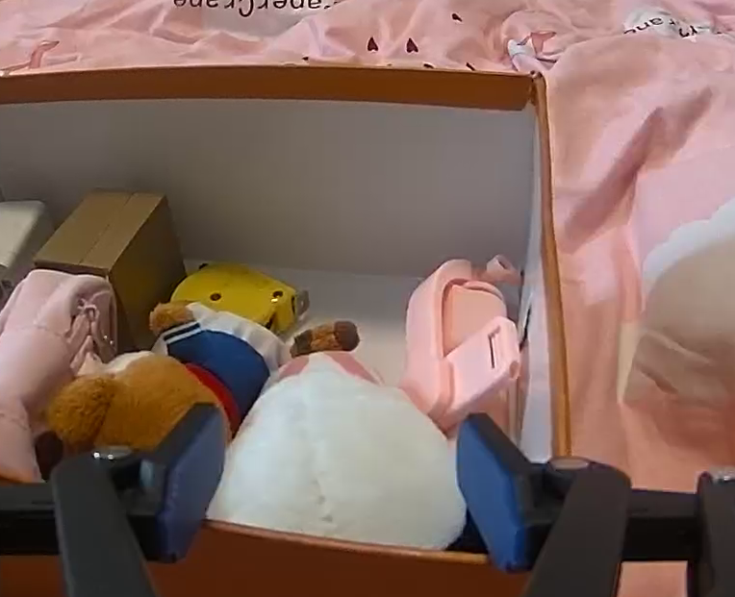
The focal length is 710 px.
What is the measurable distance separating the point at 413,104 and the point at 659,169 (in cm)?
17.8

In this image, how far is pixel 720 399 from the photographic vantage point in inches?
10.77

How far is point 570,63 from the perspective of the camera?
1.584 feet

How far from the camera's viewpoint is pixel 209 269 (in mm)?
357

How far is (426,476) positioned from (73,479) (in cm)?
13.1

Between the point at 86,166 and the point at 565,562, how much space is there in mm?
350

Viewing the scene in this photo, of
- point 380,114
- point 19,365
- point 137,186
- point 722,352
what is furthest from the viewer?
point 137,186

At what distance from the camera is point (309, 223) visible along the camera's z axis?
363 mm

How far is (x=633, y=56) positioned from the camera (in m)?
0.504

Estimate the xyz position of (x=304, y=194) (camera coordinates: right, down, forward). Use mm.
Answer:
(-31, -51, 351)

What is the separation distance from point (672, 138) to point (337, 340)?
0.266 meters

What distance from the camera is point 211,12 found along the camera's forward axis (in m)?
0.701

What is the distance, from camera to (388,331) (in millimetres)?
342

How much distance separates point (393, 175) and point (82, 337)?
0.166 m

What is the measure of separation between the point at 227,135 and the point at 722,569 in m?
0.308

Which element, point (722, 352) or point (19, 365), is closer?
point (19, 365)

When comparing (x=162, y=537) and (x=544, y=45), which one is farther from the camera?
(x=544, y=45)

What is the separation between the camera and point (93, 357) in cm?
23.6

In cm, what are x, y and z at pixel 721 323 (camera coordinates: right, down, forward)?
(14.9, 1.2, 27.8)

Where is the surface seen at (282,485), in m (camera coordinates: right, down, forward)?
(-0.023, 0.052, 0.195)

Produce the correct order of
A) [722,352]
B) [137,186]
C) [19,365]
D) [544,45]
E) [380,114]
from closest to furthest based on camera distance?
1. [19,365]
2. [722,352]
3. [380,114]
4. [137,186]
5. [544,45]

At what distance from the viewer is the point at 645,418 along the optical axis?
30.7 cm

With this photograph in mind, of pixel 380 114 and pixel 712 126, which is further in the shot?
pixel 712 126
